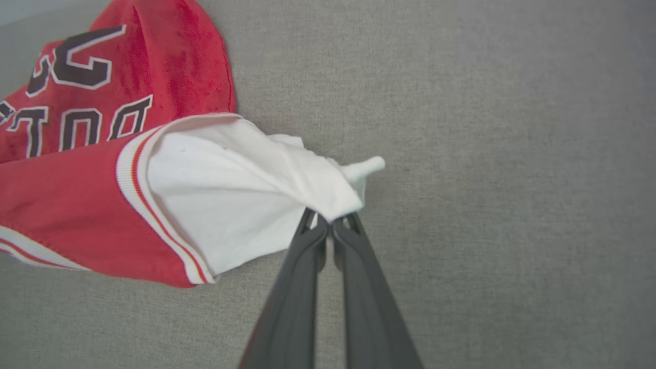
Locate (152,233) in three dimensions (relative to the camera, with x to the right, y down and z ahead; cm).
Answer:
(-9.0, 2.7, 12.7)

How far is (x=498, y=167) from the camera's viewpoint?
166 mm

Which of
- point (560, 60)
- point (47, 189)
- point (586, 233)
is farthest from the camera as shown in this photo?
point (560, 60)

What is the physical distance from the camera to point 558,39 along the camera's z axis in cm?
18.8

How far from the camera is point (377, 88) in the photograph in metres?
0.194

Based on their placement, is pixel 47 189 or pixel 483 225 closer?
pixel 47 189

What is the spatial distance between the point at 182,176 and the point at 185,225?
3.0cm

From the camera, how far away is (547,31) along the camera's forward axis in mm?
192

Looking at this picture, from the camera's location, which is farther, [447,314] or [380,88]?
[380,88]

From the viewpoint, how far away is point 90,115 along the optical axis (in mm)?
187

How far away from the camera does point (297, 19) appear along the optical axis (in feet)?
0.760

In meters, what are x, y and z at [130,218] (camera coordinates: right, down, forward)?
(-0.098, 0.019, 0.122)

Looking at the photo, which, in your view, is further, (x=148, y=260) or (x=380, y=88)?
(x=380, y=88)

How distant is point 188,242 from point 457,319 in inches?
6.39

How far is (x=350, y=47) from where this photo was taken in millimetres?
210

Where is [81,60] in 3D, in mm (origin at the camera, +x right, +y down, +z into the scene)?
(-186, -91, 180)

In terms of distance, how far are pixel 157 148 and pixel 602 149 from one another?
0.270 meters

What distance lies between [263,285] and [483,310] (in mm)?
140

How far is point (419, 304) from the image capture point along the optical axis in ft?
0.504

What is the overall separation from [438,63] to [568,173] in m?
0.118

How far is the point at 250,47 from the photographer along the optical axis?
9.00 inches

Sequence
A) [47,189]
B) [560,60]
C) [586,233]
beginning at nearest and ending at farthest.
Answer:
1. [47,189]
2. [586,233]
3. [560,60]

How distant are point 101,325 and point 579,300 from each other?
33.5 centimetres
